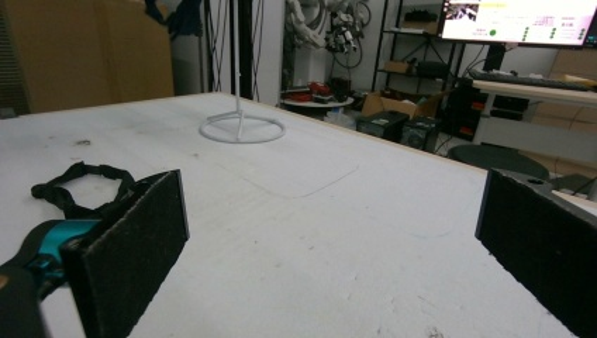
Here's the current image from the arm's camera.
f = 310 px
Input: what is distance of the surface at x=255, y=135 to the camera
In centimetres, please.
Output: It's 47.8 cm away.
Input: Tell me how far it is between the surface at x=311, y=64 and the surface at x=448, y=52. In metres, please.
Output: 1.281 m
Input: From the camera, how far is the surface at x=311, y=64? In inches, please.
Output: Around 120.7 in.
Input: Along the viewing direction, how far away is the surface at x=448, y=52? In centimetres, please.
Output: Approximately 282.4 cm.
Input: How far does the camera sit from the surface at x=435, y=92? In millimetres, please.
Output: Approximately 2871 mm.
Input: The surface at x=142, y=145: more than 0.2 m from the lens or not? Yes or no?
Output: yes
